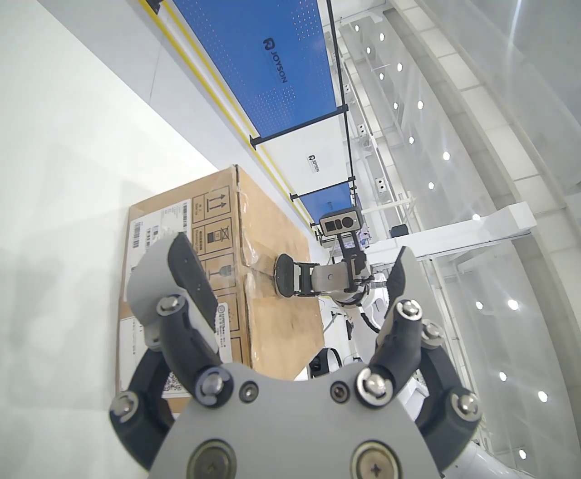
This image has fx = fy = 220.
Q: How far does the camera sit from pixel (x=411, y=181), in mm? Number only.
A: 6880
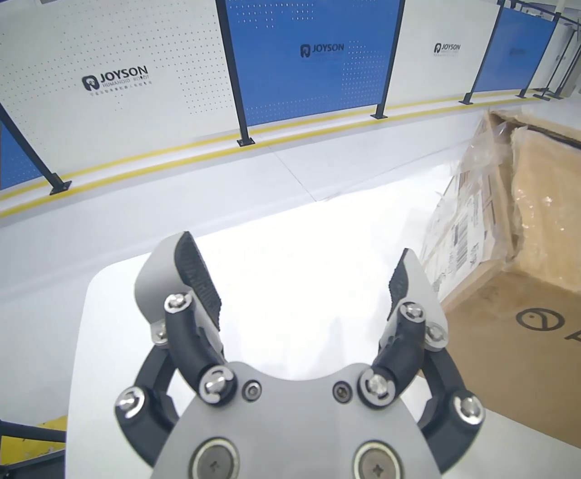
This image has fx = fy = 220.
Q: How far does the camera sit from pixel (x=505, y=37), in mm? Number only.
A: 2038
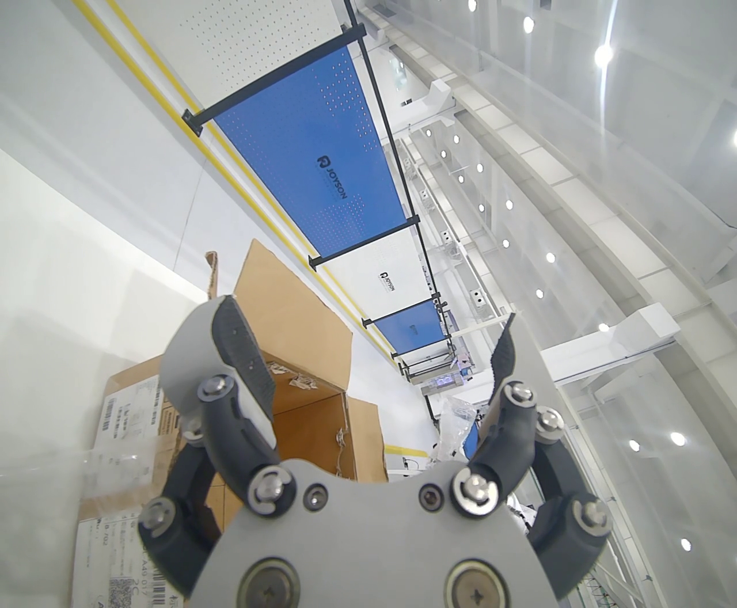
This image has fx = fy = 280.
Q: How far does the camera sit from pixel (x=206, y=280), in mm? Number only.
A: 1358
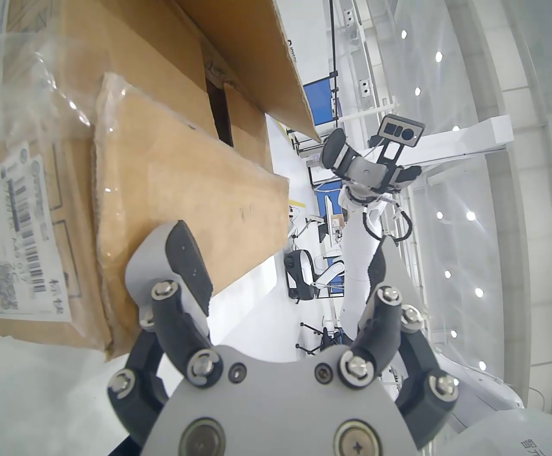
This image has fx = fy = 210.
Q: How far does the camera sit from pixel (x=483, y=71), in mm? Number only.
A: 4230
